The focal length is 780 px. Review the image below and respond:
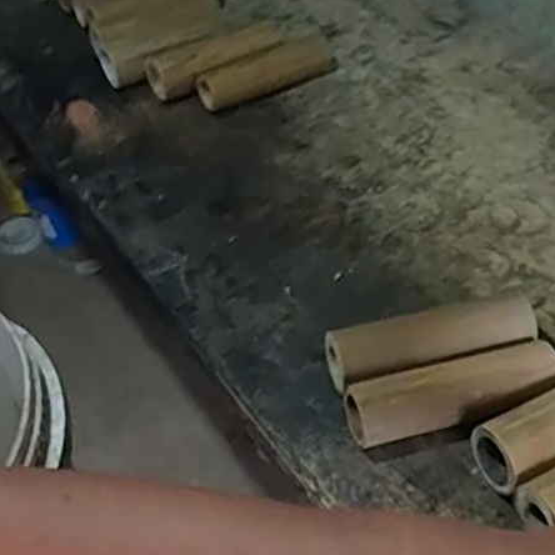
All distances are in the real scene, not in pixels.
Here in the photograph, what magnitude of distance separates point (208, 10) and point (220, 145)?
247 mm

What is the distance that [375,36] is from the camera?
1.10 metres

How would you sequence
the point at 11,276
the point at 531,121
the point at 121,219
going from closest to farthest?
the point at 121,219, the point at 531,121, the point at 11,276

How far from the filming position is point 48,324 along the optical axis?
1.44m

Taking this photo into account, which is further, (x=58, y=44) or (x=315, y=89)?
(x=58, y=44)

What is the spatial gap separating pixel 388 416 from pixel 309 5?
74.0cm

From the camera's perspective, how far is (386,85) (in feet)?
3.33

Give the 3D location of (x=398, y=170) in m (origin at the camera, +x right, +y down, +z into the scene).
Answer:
(0.141, -0.125, 0.902)

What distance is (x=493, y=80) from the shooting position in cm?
104.2

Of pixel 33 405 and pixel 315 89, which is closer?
pixel 33 405

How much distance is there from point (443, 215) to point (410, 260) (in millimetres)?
80

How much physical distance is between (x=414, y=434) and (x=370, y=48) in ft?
2.08

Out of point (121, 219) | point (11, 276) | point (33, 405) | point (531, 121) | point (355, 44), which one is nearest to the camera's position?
point (33, 405)

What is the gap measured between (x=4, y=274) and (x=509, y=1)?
97.8 cm

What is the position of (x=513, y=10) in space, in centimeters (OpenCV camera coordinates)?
(34.7, -39.3, 112.6)

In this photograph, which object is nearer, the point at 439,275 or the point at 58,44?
the point at 439,275

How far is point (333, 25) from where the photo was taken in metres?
1.12

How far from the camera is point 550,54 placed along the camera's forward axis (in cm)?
108.5

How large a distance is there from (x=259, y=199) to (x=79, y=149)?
0.804ft

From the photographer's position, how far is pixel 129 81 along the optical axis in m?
1.01

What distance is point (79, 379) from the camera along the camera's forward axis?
1449 mm

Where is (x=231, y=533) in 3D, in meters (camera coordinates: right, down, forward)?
(-0.018, 0.101, 0.315)

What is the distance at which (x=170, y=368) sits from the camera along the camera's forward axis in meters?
1.47
